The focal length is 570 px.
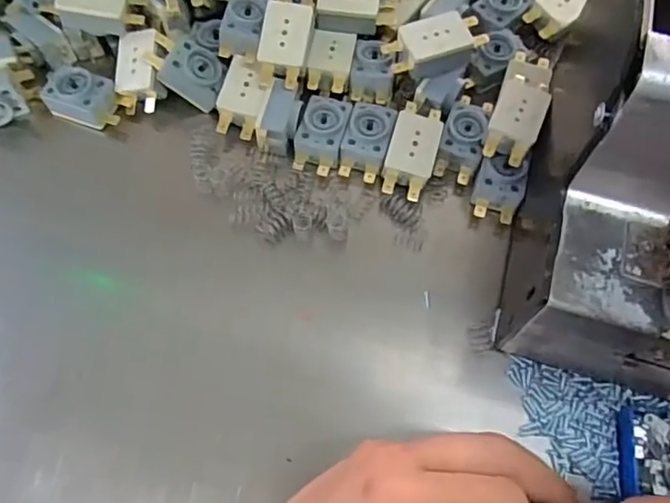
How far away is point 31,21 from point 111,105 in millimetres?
74

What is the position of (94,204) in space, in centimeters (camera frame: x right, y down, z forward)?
(-15.8, -3.1, 37.4)

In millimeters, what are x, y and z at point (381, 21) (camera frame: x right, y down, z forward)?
(30, -147, 360)

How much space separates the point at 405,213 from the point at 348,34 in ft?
0.415

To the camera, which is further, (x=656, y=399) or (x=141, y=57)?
(x=141, y=57)

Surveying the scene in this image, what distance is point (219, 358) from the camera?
1.329 feet

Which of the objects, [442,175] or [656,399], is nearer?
[656,399]

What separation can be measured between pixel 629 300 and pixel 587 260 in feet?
0.071

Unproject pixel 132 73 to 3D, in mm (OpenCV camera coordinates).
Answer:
(-122, -107, 342)

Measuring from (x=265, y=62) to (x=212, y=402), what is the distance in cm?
23.2

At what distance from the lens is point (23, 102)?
34.8 centimetres

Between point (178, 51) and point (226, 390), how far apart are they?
227 millimetres

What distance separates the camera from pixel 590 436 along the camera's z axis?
27.1 cm

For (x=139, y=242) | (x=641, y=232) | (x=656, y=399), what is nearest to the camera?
(x=641, y=232)

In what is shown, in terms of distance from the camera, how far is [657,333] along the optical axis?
215 millimetres

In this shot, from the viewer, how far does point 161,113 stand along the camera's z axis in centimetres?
35.7

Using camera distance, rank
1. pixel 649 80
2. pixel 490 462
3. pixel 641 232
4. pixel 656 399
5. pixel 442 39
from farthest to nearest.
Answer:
pixel 442 39, pixel 656 399, pixel 641 232, pixel 490 462, pixel 649 80

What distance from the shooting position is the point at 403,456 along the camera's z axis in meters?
0.206

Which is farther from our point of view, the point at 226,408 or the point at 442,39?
the point at 226,408

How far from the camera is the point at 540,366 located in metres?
0.285

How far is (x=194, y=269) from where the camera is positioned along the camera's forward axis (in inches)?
15.67

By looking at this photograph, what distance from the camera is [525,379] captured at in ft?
0.937

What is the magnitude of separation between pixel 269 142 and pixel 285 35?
0.062m
